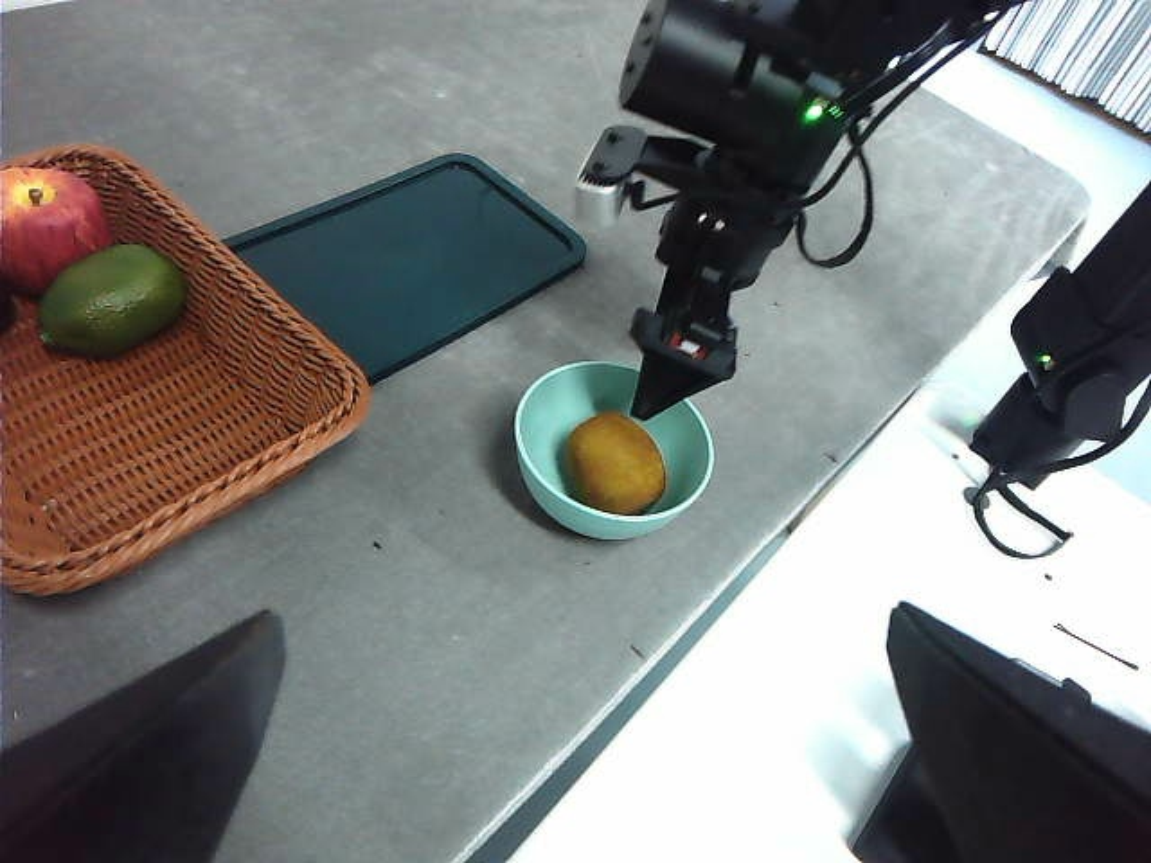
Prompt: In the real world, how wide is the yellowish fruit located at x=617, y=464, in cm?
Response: Around 5.7 centimetres, I'd say.

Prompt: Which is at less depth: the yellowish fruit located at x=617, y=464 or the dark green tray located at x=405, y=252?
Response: The yellowish fruit, it seems.

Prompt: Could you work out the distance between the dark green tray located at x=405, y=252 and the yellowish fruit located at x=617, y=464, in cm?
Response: About 26.3 centimetres apart.

